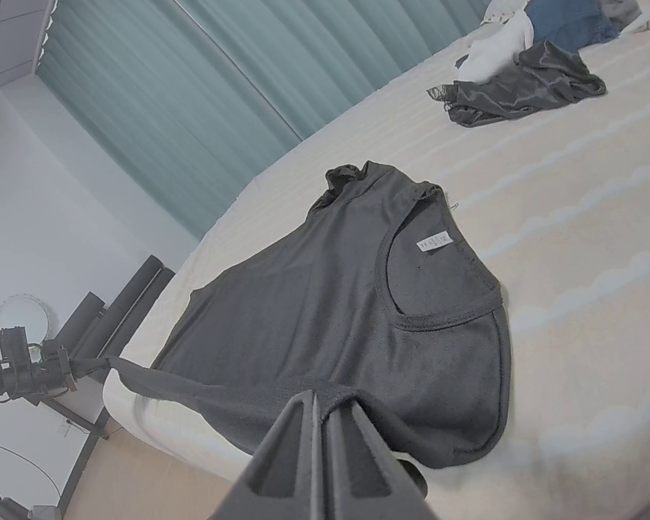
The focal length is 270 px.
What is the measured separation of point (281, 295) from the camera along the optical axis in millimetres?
365

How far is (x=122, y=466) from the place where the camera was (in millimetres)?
1124

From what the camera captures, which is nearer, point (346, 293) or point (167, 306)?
point (346, 293)

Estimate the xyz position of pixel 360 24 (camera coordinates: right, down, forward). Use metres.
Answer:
(0.211, -1.317, 1.206)

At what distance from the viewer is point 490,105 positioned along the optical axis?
0.31m

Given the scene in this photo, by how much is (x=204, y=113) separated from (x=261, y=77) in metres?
0.54

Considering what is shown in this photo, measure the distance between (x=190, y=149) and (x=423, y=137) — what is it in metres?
2.11

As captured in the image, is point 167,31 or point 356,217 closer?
point 356,217

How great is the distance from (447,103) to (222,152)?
1950mm

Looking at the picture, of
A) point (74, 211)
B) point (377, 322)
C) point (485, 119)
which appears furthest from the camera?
point (74, 211)

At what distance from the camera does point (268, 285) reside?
1.345 ft

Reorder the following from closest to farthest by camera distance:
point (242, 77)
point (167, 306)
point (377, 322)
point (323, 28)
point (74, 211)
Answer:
point (377, 322)
point (167, 306)
point (323, 28)
point (242, 77)
point (74, 211)

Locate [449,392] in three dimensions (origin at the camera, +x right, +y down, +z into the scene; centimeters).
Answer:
(7.6, 8.0, 14.7)

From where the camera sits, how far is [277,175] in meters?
1.17

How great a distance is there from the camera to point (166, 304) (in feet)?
2.75

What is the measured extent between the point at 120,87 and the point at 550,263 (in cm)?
271.0

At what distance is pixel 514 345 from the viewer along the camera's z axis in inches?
5.70

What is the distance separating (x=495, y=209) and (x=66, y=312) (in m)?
2.73

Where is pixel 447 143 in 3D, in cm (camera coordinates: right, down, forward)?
(18.6, -17.3, 36.8)

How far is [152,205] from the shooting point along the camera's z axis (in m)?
2.34

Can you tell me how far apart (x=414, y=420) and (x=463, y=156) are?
0.32 m

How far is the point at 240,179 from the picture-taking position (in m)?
2.10

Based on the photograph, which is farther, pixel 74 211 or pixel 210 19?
pixel 74 211
